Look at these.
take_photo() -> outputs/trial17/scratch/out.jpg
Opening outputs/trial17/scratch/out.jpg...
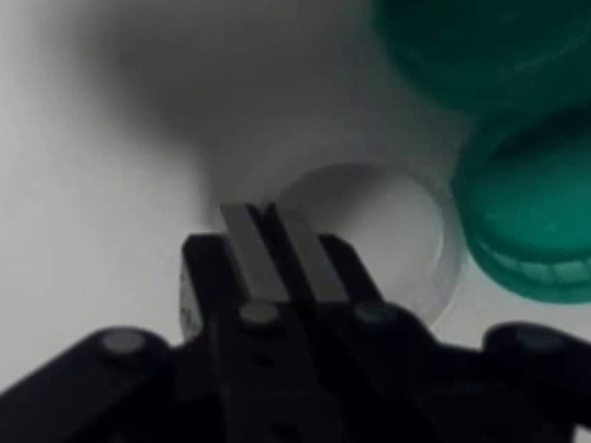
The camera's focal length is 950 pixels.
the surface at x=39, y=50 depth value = 6.3 inches.
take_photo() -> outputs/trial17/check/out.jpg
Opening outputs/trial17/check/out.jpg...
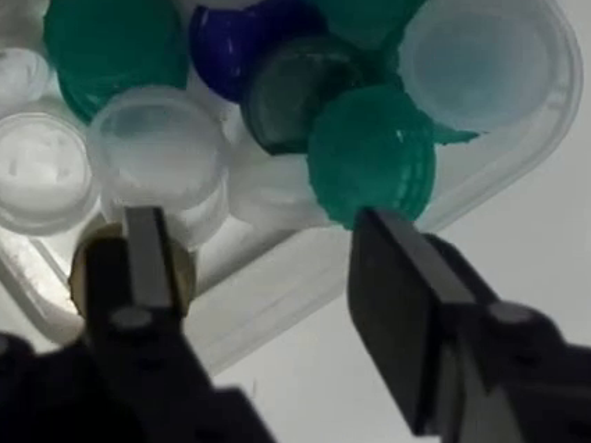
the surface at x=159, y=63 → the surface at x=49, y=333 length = 3.9 inches.
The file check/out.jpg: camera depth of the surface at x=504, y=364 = 4.9 inches.
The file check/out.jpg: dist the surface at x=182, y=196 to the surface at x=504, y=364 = 7.3 inches.
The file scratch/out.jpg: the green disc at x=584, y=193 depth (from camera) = 7.0 inches.
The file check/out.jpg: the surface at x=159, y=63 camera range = 10.8 inches.
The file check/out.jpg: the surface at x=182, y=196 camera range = 11.8 inches.
